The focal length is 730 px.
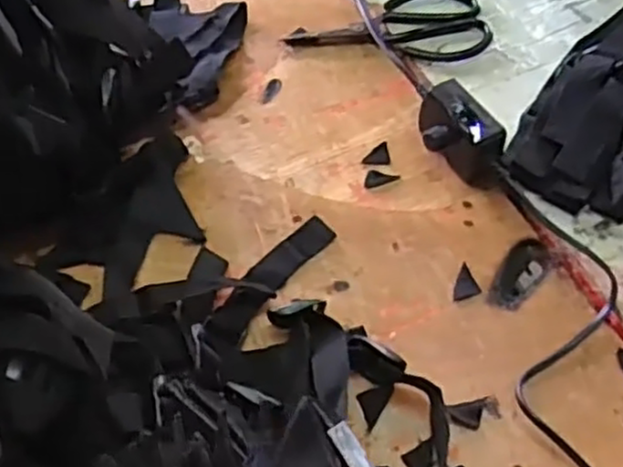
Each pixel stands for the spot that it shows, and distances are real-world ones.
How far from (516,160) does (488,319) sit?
124mm

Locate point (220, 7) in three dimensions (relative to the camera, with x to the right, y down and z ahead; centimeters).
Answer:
(-8.6, -21.0, 67.6)

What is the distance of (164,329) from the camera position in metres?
0.489

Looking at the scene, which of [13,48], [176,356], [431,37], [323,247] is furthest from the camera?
[431,37]

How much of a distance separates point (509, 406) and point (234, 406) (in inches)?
7.06

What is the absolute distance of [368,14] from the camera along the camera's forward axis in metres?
0.677

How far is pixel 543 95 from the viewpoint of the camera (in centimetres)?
59.3

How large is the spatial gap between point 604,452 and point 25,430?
355 mm

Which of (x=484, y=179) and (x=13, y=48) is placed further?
(x=484, y=179)

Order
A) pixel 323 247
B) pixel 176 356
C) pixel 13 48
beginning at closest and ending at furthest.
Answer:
pixel 13 48 < pixel 176 356 < pixel 323 247

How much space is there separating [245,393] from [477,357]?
164 millimetres

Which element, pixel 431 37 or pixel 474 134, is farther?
pixel 431 37

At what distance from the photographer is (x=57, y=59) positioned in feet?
1.611

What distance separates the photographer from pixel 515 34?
2.183ft

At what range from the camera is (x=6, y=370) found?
406 millimetres

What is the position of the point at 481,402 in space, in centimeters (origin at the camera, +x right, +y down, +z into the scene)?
(11.0, 11.1, 48.2)

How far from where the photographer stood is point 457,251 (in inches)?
21.50

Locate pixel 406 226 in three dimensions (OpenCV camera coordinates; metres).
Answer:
(0.071, -0.005, 0.560)

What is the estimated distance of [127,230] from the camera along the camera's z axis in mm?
539

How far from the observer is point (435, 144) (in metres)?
0.570

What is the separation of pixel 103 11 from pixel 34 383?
0.281 metres

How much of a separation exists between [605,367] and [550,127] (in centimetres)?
18.4

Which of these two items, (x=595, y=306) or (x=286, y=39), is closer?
(x=595, y=306)
